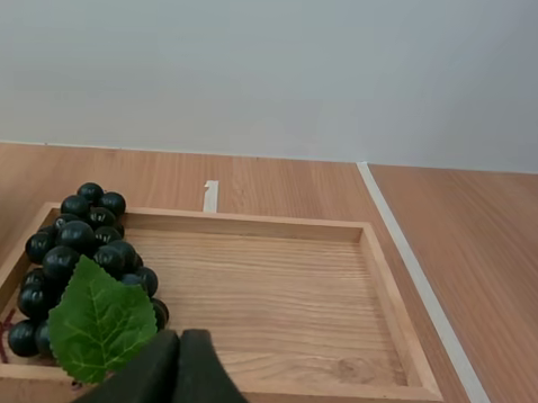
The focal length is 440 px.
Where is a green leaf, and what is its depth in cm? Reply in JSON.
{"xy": [100, 325], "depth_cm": 22.0}
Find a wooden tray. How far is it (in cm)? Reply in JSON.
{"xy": [295, 297], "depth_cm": 29.9}
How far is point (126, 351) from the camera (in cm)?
22.5
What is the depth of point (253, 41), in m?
0.418
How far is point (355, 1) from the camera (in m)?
0.397
